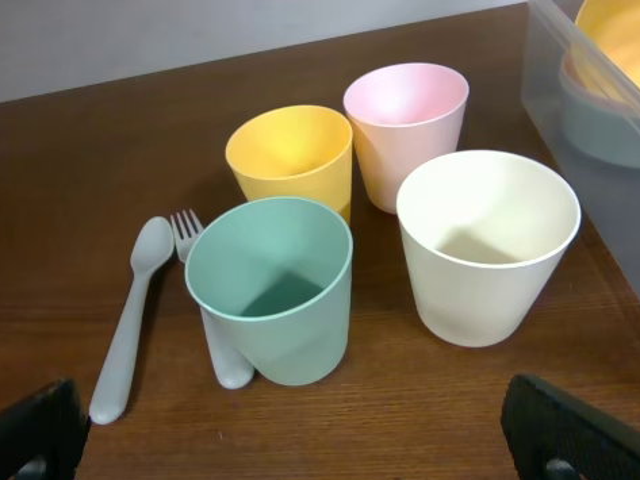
1. Which is safer from a crop that removes the bottom part of the photo, the green cup near (x=268, y=262) or the pink cup near (x=403, y=100)?
(A) the green cup
(B) the pink cup
(B)
2. To get farther from the pink cup near (x=403, y=100), which way should the gripper slide sideways in the camera's view, left or right?
(A) right
(B) left
(B)
3. For someone opposite the camera, to bring the yellow cup near (x=290, y=146) closer to the pink cup near (x=403, y=100), should I say move it to your left or right?
(A) left
(B) right
(A)
